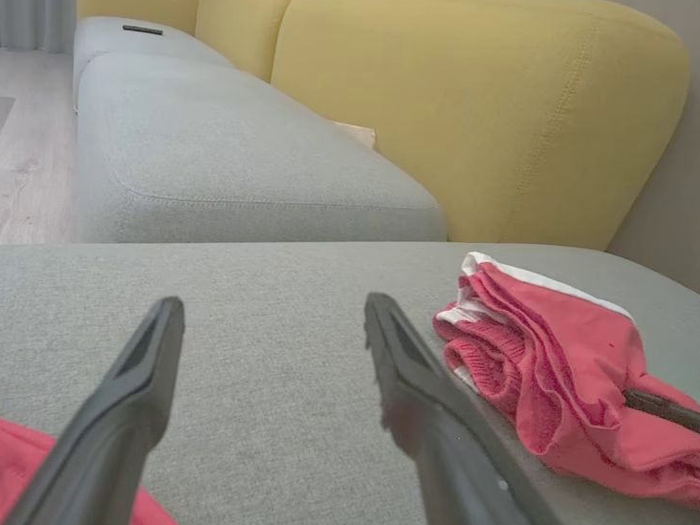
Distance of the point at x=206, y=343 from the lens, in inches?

10.8 inches

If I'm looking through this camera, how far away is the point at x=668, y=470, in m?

0.248 meters

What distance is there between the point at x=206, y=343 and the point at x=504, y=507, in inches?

9.3 inches

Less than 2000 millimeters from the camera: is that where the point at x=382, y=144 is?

yep

